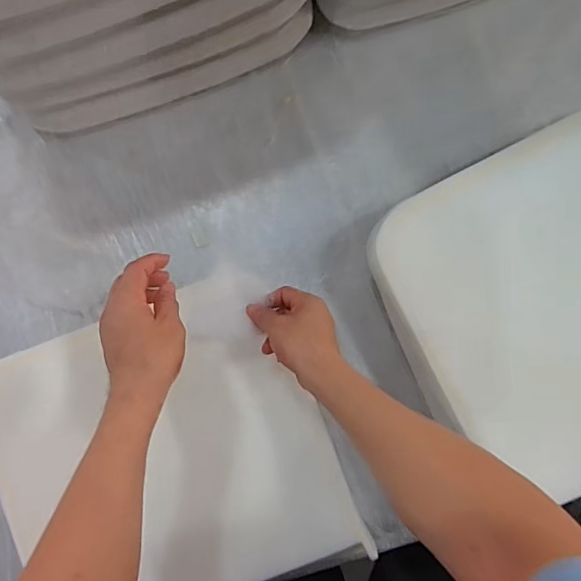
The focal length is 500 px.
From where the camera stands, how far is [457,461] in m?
0.400

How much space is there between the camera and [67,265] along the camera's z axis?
2.399ft

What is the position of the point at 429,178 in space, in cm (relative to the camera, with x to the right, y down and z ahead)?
(19.4, -15.6, 74.0)

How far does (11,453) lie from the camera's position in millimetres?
630

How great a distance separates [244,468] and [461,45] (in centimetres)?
66.8

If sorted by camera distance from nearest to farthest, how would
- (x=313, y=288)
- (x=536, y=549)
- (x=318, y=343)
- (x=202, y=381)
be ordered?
(x=536, y=549), (x=318, y=343), (x=202, y=381), (x=313, y=288)

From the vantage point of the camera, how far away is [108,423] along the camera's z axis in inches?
16.16

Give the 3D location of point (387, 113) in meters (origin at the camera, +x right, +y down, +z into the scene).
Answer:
(0.137, -0.254, 0.762)

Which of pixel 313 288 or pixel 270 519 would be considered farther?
pixel 313 288

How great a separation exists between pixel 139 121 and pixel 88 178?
4.65 inches

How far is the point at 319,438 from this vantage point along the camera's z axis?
646 millimetres

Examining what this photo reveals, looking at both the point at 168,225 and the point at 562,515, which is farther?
the point at 168,225

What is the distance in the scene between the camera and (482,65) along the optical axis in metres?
0.750

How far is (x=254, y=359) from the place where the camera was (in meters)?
0.648

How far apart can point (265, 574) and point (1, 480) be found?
38.0cm

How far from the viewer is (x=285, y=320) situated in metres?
0.557

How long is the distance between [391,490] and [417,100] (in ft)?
1.820

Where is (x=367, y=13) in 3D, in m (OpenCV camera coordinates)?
(0.100, -0.364, 0.707)

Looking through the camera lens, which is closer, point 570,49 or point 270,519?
point 270,519

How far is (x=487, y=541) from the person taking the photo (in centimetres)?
37.1

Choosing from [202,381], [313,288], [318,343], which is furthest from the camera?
[313,288]

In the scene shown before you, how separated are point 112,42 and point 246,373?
0.434m

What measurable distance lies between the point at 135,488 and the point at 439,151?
602mm
